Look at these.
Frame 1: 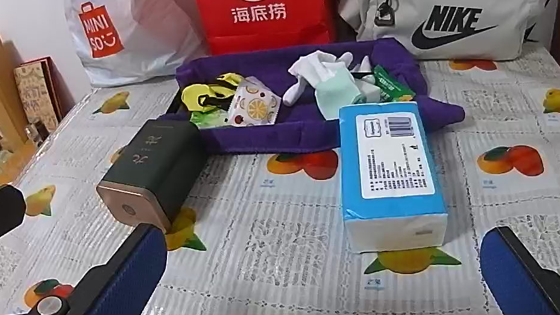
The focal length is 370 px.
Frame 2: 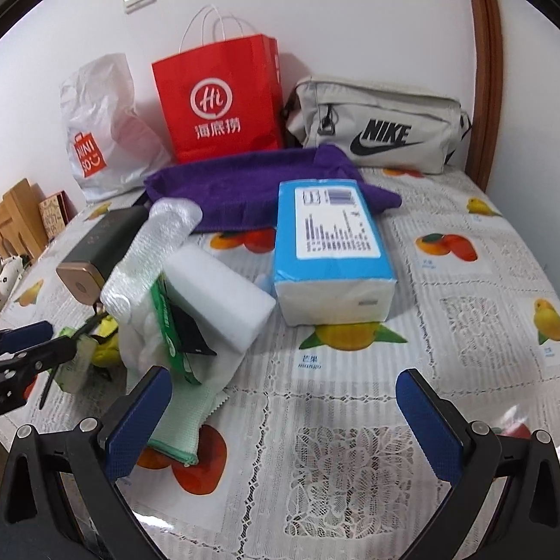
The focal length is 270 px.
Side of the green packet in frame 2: left.
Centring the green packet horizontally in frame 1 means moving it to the left.
